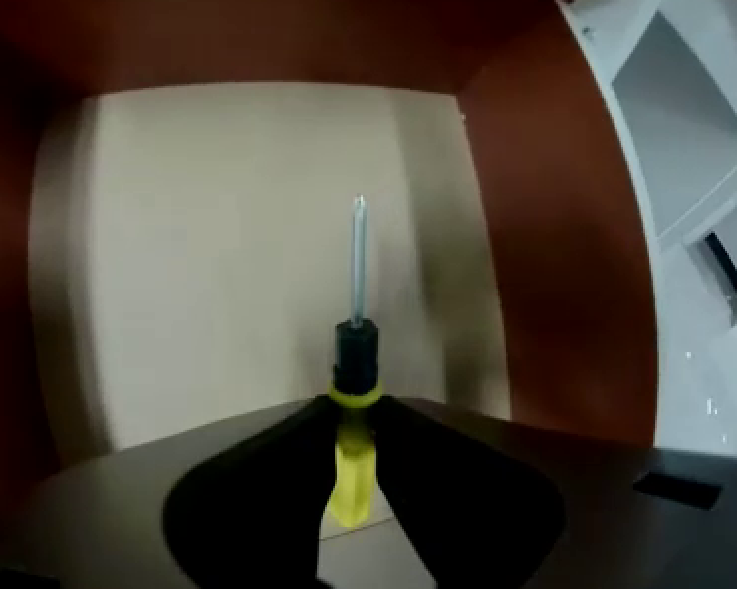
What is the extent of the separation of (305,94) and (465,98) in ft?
0.378

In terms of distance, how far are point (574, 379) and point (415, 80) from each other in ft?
0.683

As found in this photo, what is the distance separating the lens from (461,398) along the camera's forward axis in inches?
7.24

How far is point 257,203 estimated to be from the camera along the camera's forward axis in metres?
0.143

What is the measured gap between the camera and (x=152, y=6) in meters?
0.074

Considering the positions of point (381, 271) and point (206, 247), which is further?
point (381, 271)

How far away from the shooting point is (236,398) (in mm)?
140

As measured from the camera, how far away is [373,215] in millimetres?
164

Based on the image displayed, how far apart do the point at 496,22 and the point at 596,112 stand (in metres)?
0.076

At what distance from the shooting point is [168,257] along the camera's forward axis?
0.128 meters

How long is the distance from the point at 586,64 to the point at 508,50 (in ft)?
0.187

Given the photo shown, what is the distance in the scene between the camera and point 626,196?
106 mm

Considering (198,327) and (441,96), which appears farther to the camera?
(441,96)

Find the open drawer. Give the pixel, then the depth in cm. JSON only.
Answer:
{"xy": [249, 227], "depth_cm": 14.2}

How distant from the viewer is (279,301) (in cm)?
14.8

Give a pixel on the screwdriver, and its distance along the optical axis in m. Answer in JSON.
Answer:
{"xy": [347, 406], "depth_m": 0.104}

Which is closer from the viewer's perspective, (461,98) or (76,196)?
(76,196)

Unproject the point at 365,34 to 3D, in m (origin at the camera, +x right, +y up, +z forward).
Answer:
(0.000, 0.137, 0.124)

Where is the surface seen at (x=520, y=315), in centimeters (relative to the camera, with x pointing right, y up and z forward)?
(9.5, -1.5, 17.9)
